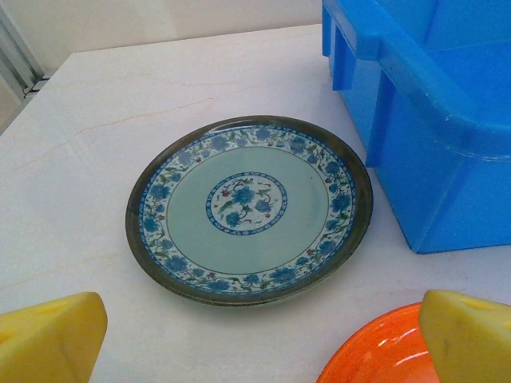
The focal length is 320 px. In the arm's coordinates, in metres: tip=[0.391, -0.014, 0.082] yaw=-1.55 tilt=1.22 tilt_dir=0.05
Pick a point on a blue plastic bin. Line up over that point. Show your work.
Blue plastic bin: pixel (432, 152)
Where the gripper would land: (274, 370)
Offset right in the image ≈ 0.072 m
Offset up in the image ≈ 0.065 m
Image right, in the arm's axes = (cos(yaw), sin(yaw)) = (cos(-1.55), sin(-1.55)) = (0.021, -1.000)
Image up, in the arm's axes = (-sin(yaw), cos(yaw)) = (1.000, 0.021)
Move = offset right × image right + offset up × image up = 0.072 × (0.021, -1.000) + 0.065 × (1.000, 0.021) = (0.067, -0.071) m
Target = tip + move = (0.391, -0.014) + (0.067, -0.071) = (0.458, -0.085) m
Distance to move = √(0.067² + (-0.071)²) = 0.098 m
Lined up before the move (within 0.02 m)? 0.098 ≥ 0.02, so no
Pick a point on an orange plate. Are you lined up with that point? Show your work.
Orange plate: pixel (374, 355)
Where the gripper would land: (274, 370)
Offset right in the image ≈ 0.041 m
Offset up in the image ≈ 0.001 m
Image right, in the arm's axes = (cos(yaw), sin(yaw)) = (cos(-1.55), sin(-1.55)) = (0.021, -1.000)
Image up, in the arm's axes = (-sin(yaw), cos(yaw)) = (1.000, 0.021)
Move = offset right × image right + offset up × image up = 0.041 × (0.021, -1.000) + 0.001 × (1.000, 0.021) = (0.002, -0.041) m
Target = tip + move = (0.391, -0.014) + (0.002, -0.041) = (0.393, -0.055) m
Distance to move = √(0.002² + (-0.041)²) = 0.041 m
Lined up (within 0.02 m)? 0.041 ≥ 0.02, so no
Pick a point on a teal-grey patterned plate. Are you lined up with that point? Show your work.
Teal-grey patterned plate: pixel (249, 208)
Where the gripper would land: (274, 370)
Offset right in the image ≈ -0.013 m
Offset up in the image ≈ 0.092 m
Image right, in the arm's axes = (cos(yaw), sin(yaw)) = (cos(-1.55), sin(-1.55)) = (0.021, -1.000)
Image up, in the arm's axes = (-sin(yaw), cos(yaw)) = (1.000, 0.021)
Move = offset right × image right + offset up × image up = -0.013 × (0.021, -1.000) + 0.092 × (1.000, 0.021) = (0.092, 0.015) m
Target = tip + move = (0.391, -0.014) + (0.092, 0.015) = (0.483, 0.001) m
Distance to move = √(0.092² + 0.015²) = 0.093 m
Lined up (within 0.02 m)? 0.093 ≥ 0.02, so no
